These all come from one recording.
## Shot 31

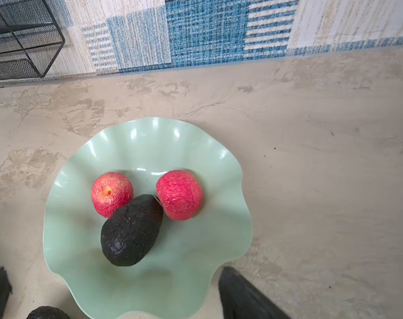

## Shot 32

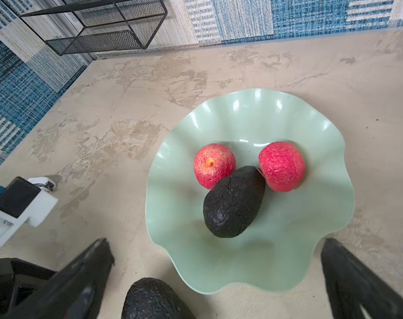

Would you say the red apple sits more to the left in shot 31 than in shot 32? yes
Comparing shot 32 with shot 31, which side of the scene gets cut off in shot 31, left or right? left
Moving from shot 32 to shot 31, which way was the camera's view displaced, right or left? right
